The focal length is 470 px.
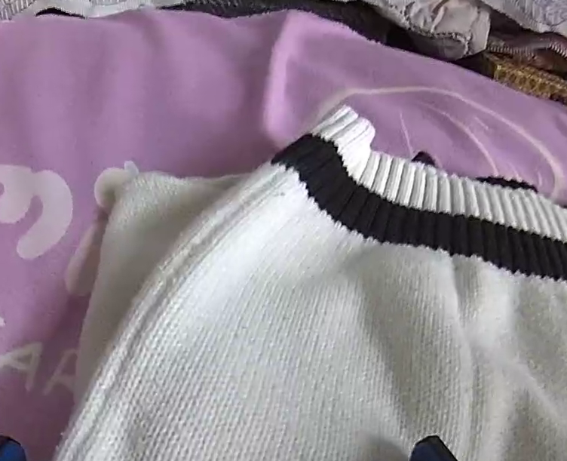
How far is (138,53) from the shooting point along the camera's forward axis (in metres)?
0.30

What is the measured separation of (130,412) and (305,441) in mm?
45

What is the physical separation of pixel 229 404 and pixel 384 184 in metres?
0.12

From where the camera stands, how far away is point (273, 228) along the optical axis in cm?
16.3

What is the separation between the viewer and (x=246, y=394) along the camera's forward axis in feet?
0.37

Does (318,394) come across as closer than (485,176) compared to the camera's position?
Yes

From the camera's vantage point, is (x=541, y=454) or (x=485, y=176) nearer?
(x=541, y=454)

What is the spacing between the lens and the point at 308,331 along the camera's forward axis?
13.5 centimetres

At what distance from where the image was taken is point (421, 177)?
20.7 cm

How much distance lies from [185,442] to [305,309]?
57 millimetres

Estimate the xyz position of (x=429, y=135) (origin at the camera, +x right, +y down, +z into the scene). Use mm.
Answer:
(85, -57, 257)

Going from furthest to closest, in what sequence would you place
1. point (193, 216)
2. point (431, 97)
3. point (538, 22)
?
point (538, 22) → point (431, 97) → point (193, 216)

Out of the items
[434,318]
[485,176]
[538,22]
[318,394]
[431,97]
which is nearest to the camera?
[318,394]

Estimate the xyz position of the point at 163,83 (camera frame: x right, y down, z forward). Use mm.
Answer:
(-71, -93, 272)

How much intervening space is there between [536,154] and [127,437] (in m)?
0.27

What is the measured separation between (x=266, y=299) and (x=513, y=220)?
125 millimetres

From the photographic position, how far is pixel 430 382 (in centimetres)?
12.8

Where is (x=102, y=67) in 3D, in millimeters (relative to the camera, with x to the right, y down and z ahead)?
(-115, -113, 279)

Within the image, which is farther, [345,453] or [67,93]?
[67,93]

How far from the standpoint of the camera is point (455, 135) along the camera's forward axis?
0.849 ft

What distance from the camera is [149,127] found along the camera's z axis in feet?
0.78

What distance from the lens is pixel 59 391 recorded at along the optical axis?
0.409 ft

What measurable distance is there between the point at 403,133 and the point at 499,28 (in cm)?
30.3
